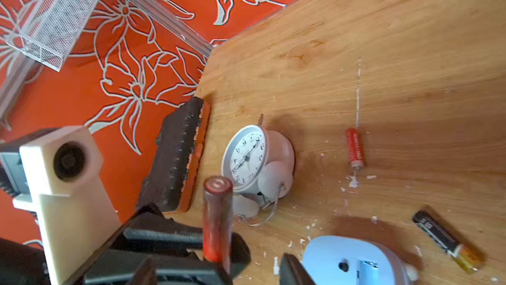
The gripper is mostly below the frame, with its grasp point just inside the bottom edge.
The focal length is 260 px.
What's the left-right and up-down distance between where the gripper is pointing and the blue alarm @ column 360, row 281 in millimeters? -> right 119mm, down 127mm
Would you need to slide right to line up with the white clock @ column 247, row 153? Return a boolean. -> true
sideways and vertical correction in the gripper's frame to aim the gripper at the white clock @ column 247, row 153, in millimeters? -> right 39mm, down 132mm
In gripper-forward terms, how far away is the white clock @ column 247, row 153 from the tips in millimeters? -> 278mm
